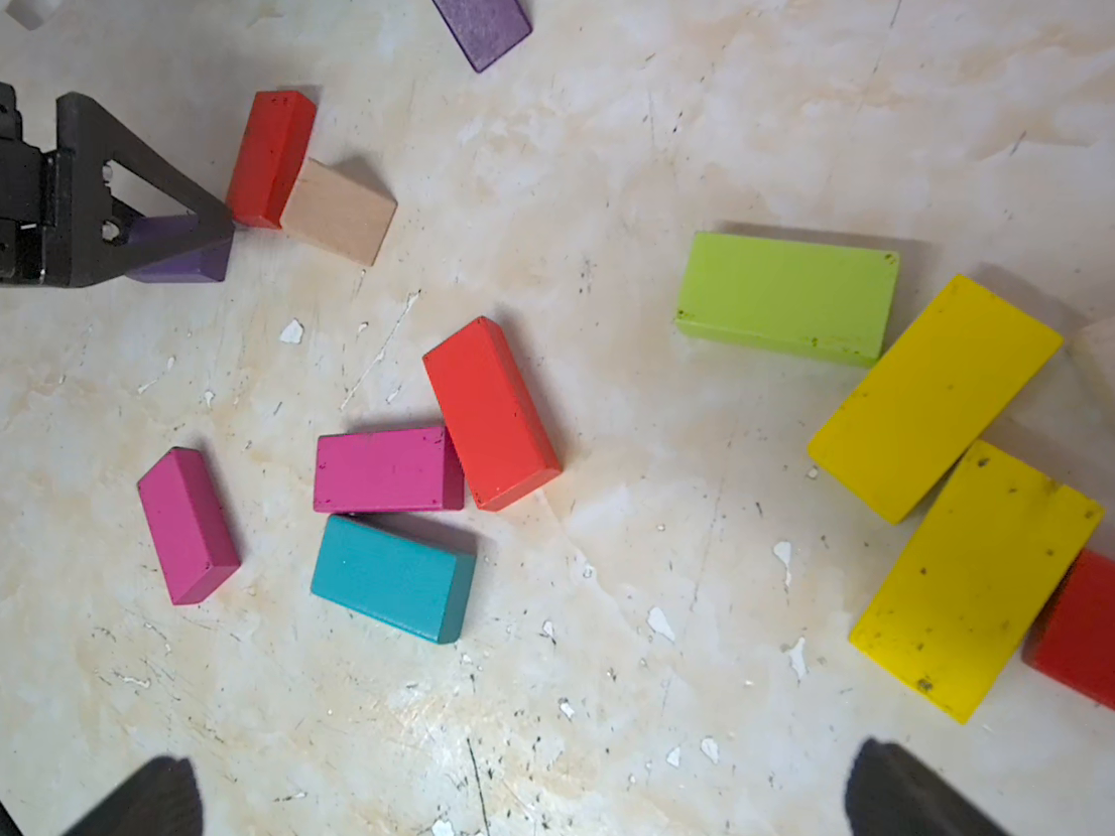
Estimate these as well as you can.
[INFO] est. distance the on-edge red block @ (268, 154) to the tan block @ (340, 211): 60 mm.
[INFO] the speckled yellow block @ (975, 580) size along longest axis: 60 mm.
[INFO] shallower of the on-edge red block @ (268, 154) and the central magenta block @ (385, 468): The central magenta block.
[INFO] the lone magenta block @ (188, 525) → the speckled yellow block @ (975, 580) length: 289 mm.
